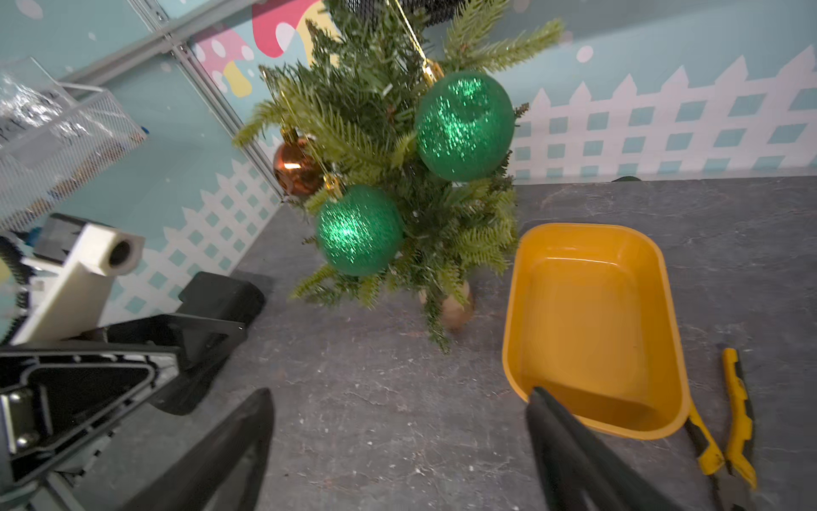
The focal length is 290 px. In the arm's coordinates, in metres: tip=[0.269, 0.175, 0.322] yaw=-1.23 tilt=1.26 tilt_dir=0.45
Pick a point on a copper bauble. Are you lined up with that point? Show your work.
Copper bauble: pixel (299, 174)
Spot straight below the gripper: (499, 510)
Gap right in the image ~ -0.094 m
Gap up in the image ~ 0.174 m
Image right, in the arm's axes = (cos(yaw), sin(yaw)) = (cos(-1.23), sin(-1.23)) = (0.334, -0.942)
Image up, in the arm's axes = (-sin(yaw), cos(yaw)) = (0.942, 0.334)
Move = gap right * image right + gap up * image up = -0.094 * (0.334, -0.942) + 0.174 * (0.942, 0.334) = (0.133, 0.147) m
Goal = tip + move = (0.269, 0.175) + (0.133, 0.147) = (0.402, 0.322) m
Distance to move = sqrt(0.133**2 + 0.147**2) = 0.198 m
Lined up (within 0.02 m)? 0.198 >= 0.02, so no
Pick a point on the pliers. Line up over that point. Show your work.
Pliers: pixel (733, 474)
Spot straight below the gripper: (499, 510)
Gap right in the image ~ 0.215 m
Gap up in the image ~ 0.021 m
Image right, in the arm's axes = (cos(yaw), sin(yaw)) = (cos(-1.23), sin(-1.23)) = (0.334, -0.942)
Image up, in the arm's axes = (-sin(yaw), cos(yaw)) = (0.942, 0.334)
Move = gap right * image right + gap up * image up = 0.215 * (0.334, -0.942) + 0.021 * (0.942, 0.334) = (0.092, -0.196) m
Goal = tip + move = (0.269, 0.175) + (0.092, -0.196) = (0.361, -0.021) m
Distance to move = sqrt(0.092**2 + (-0.196)**2) = 0.217 m
Lined up before moving (within 0.02 m)? 0.217 >= 0.02, so no
